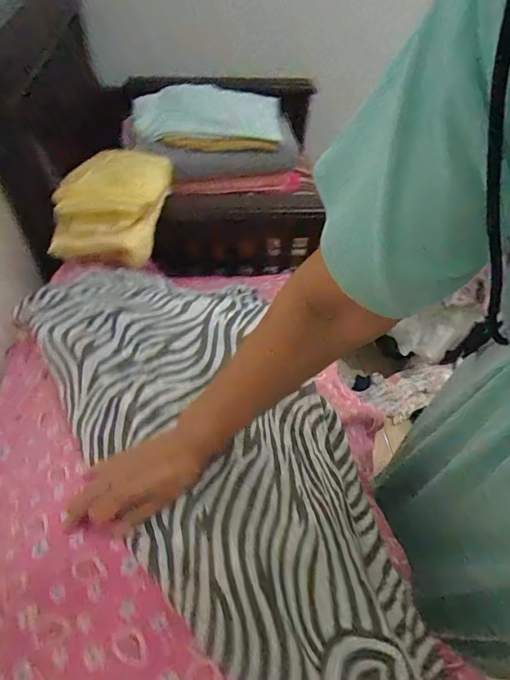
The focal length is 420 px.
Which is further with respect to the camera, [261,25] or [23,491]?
[261,25]

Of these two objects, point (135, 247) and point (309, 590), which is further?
point (135, 247)

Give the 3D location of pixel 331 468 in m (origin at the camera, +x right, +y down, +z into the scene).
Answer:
(0.085, 0.143, 0.464)

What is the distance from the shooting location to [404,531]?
2.188 ft

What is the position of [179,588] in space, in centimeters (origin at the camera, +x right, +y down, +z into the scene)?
(-6.6, 21.9, 36.7)

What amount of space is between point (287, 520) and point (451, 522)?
271 millimetres

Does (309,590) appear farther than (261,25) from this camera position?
No

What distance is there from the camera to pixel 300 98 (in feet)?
3.011

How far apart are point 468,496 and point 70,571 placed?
44.3 cm

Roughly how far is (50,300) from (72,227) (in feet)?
0.462

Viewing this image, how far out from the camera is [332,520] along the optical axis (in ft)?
1.369

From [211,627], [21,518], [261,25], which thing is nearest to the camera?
[211,627]

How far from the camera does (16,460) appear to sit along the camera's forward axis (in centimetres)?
50.1

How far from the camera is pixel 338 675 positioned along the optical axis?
33.8 centimetres

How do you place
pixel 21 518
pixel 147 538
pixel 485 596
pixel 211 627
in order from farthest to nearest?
pixel 485 596
pixel 21 518
pixel 147 538
pixel 211 627

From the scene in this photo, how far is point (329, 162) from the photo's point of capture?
0.297m

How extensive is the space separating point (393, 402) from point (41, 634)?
0.977m

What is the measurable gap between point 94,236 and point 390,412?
0.871 metres

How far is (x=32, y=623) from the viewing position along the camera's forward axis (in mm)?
364

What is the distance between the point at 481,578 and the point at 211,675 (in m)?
0.370

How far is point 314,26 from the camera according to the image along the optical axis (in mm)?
700

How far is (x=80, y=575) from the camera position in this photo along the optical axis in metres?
0.382

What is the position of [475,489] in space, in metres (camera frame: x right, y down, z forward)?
(0.257, 0.174, 0.486)
